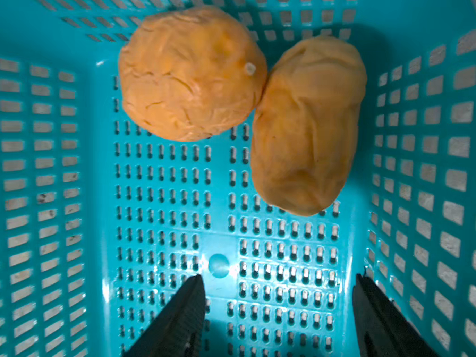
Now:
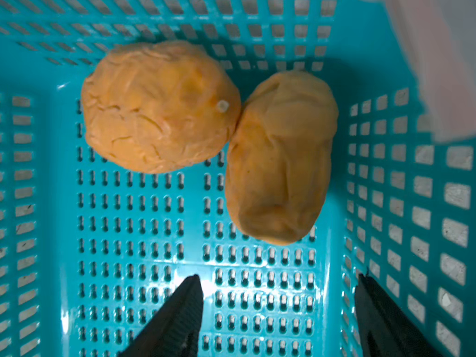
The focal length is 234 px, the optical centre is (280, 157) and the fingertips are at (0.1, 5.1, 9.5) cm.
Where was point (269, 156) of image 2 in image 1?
[296, 119]
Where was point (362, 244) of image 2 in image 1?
[388, 217]
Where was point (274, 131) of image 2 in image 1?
[300, 93]
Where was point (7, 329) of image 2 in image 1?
[58, 282]
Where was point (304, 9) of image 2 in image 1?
out of view
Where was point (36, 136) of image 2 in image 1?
[80, 109]
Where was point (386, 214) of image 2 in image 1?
[416, 183]
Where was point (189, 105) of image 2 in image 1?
[218, 66]
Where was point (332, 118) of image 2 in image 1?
[360, 82]
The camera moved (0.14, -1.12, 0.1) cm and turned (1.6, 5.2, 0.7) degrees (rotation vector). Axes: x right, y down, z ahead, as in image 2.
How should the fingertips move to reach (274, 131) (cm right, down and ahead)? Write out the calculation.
Match in image 1: (300, 93)
Lens distortion: small, but non-square pixels can throw off triangulation
Depth ≈ 10.4 cm
Right of the camera = (x − centre x) × depth ÷ focal length = (274 − 280) × 10.4 ÷ 234 = -0.3 cm
Down from the camera = (y − centre y) × depth ÷ focal length = (131 − 157) × 10.4 ÷ 234 = -1.2 cm
From the fingertips = (right, down, depth) − fingertips = (-0.3, -1.2, 10.4) − (0.1, 5.1, 9.5) = (-0.4, -6.3, 0.9) cm
Between the fingers? no
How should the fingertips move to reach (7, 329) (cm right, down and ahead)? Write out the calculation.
Match in image 1: (58, 282)
Lens distortion: small, but non-square pixels can throw off triangulation
Depth ≈ 14.5 cm
Right of the camera ≈ -17.0 cm
Down from the camera ≈ 9.9 cm
From the fingertips = (right, down, depth) − fingertips = (-17.0, 9.9, 14.5) − (0.1, 5.1, 9.5) = (-17.1, 4.8, 5.0) cm
Between the fingers? no
